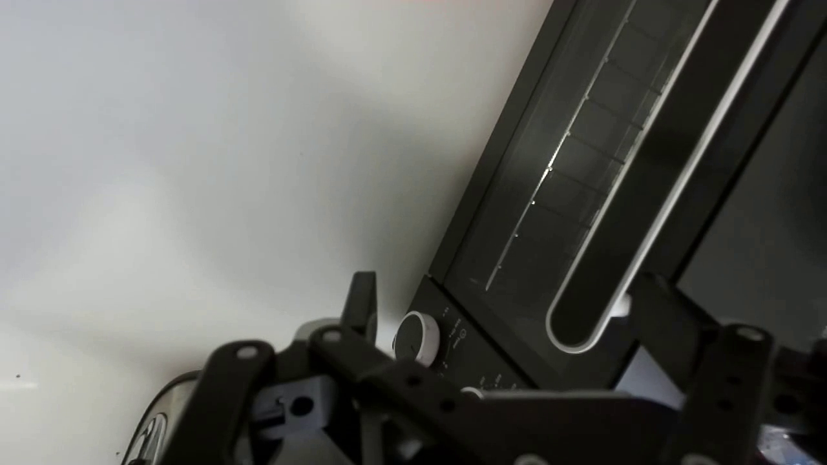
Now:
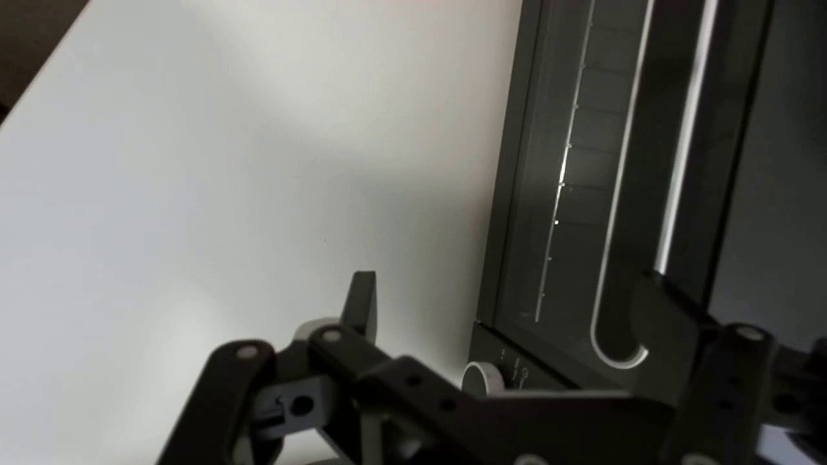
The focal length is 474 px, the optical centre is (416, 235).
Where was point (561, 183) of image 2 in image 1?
[548, 168]
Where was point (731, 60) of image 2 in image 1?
[752, 101]
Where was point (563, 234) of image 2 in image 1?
[535, 215]
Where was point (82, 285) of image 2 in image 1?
[28, 131]
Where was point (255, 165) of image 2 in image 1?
[249, 58]
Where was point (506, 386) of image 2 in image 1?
[441, 341]
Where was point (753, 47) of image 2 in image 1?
[775, 96]
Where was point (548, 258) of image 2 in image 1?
[514, 235]
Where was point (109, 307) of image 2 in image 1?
[54, 162]
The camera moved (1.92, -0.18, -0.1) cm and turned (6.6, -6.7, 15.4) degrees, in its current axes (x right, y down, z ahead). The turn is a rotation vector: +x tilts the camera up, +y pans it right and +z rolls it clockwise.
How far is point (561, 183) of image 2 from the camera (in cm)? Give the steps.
Match in image 1: (548, 168)
Lens distortion: small
Corrected for the turn = (548, 168) rotated by (-6.6, 6.7, -15.4) degrees = (591, 180)
Disparity in x = 591 - 561 = 30 px
Pixels from centre = 591 - 416 = 175 px
Depth = (focal length · move right - pixels from centre · move ahead) / disparity = (474 · 1.92 - 175 · (-0.1)) / 30 = (910.08 - (-17.5)) / 30 = 927.58 / 30 = 30.9 cm
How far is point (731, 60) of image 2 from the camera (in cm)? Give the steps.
Match in image 1: (752, 101)
Lens distortion: small
Corrected for the turn = (752, 101) rotated by (-6.6, 6.7, -15.4) degrees = (782, 53)
Disparity in x = 782 - 731 = 51 px
Pixels from centre = 782 - 416 = 366 px
Depth = (focal length · move right - pixels from centre · move ahead) / disparity = (474 · 1.92 - 366 · (-0.1)) / 51 = (910.08 - (-36.6)) / 51 = 946.68 / 51 = 18.6 cm
